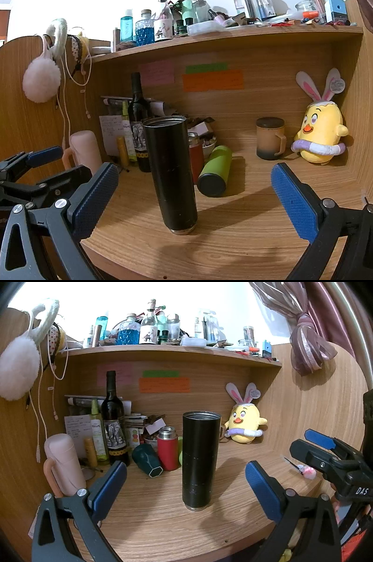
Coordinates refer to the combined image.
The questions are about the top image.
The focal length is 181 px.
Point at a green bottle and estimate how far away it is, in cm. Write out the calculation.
Pixel: (216, 171)
Opposite edges: (202, 168), (229, 174)
Size in pixels = sqrt((229 - 202)^2 + (174 - 168)^2) = 28 px
Real size: about 6.3 cm
Distance from the camera = focal length * real size / size in pixels = 181 * 6.3 / 28 = 40.7 cm
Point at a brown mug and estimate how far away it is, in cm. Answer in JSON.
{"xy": [269, 142], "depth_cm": 49.1}
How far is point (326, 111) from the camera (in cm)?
38.8
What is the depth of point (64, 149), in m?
0.411
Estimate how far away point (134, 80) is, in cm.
48.3
